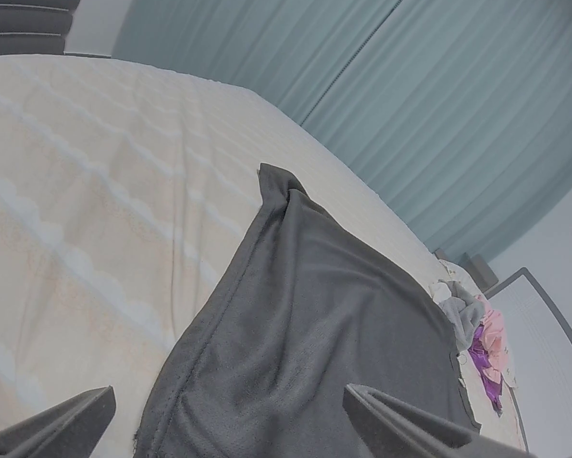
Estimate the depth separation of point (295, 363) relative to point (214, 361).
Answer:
0.046 m
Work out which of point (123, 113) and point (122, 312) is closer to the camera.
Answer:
Point (122, 312)
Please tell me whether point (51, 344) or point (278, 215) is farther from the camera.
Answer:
Point (278, 215)
